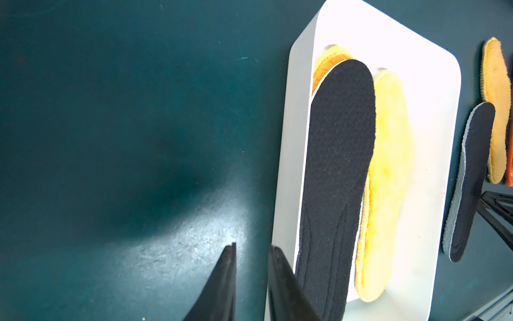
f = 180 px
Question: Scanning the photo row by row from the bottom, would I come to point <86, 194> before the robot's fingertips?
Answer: nope

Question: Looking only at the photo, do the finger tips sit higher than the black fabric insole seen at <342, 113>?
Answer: nope

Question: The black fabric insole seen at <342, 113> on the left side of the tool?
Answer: nope

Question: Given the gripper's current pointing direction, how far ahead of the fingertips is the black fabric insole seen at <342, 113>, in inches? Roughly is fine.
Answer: 3 inches

